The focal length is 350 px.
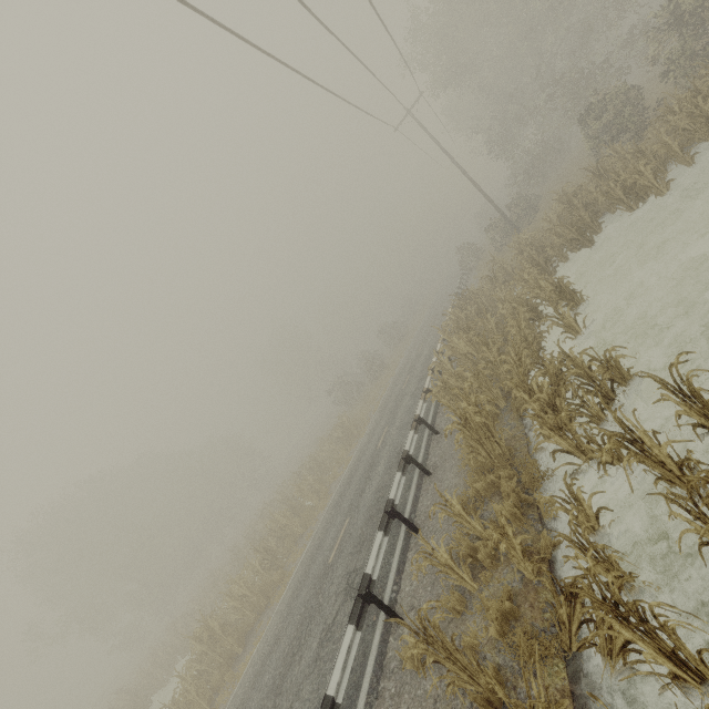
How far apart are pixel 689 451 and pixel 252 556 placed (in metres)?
27.6

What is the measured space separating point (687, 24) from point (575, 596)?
2172 cm

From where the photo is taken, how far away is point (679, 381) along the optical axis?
6.27 metres

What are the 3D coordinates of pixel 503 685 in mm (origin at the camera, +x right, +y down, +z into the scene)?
(1775, 3939, 4223)

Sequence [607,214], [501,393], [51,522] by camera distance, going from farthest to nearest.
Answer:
1. [51,522]
2. [607,214]
3. [501,393]

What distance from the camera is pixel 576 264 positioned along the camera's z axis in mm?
13812

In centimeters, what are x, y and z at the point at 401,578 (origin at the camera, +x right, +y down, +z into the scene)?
(100, 478, 755)

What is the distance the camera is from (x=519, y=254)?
15742 millimetres

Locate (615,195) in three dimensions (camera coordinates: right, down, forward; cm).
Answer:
(873, -532, 1187)

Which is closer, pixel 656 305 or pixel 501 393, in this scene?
pixel 656 305

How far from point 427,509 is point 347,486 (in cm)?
773

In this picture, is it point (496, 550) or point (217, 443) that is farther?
point (217, 443)

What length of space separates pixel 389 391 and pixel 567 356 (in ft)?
59.3

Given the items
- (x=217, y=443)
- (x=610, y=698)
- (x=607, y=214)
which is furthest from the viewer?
(x=217, y=443)

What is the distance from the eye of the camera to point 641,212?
1188 centimetres

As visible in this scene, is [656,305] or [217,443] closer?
[656,305]

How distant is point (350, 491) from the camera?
587 inches

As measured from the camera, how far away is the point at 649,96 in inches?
862

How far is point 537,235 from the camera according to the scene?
15.8m

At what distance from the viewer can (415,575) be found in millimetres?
7191
